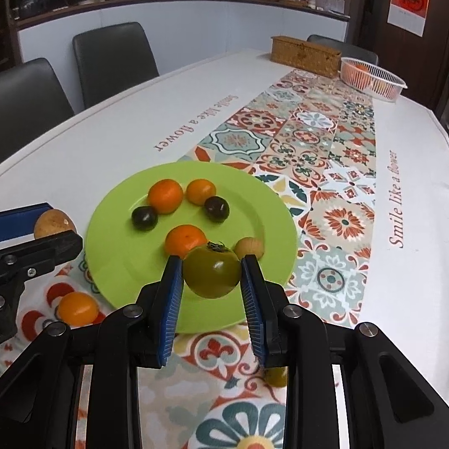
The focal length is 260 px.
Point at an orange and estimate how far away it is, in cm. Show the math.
Pixel: (165, 196)
Endpoints: (154, 208), (178, 182)
Size in the image = √((178 − 154)² + (208 − 182)²) = 35 px
Physical size ≈ 3.8 cm
Depth = focal length × physical size / size in the image = 260 × 3.8 / 35 = 28.2 cm
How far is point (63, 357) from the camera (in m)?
0.053
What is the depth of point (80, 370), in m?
0.058
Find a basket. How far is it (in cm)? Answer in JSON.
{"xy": [363, 77], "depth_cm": 70.6}
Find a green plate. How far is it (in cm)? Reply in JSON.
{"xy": [125, 258], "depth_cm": 24.4}
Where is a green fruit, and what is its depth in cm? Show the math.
Pixel: (211, 270)
Endpoints: (191, 250), (231, 290)
Size in the image = √((231 − 191)² + (290 − 250)²) = 57 px
Physical size ≈ 2.6 cm
Depth = focal length × physical size / size in the image = 260 × 2.6 / 57 = 11.9 cm
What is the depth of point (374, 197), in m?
0.337
